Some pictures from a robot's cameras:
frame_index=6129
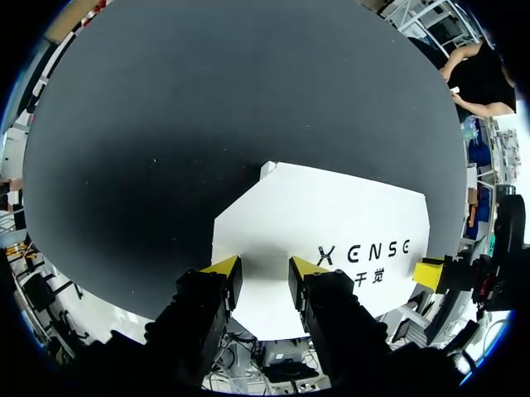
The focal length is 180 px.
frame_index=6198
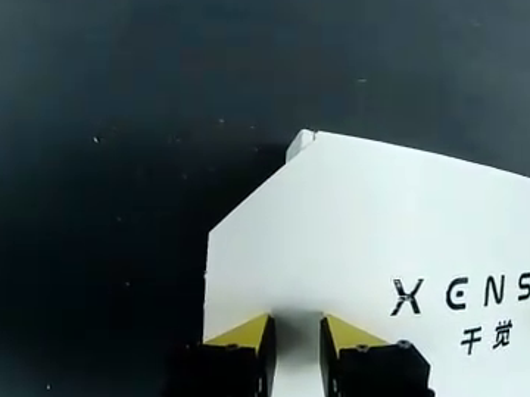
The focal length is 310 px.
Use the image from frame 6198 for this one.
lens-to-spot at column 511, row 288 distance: 11 cm
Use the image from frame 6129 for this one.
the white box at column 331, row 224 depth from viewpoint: 12 cm
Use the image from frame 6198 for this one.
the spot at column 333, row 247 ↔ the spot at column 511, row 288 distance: 10 cm
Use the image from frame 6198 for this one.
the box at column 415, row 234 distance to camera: 11 cm
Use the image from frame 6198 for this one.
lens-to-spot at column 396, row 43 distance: 17 cm
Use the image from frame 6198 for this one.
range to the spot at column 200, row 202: 15 cm
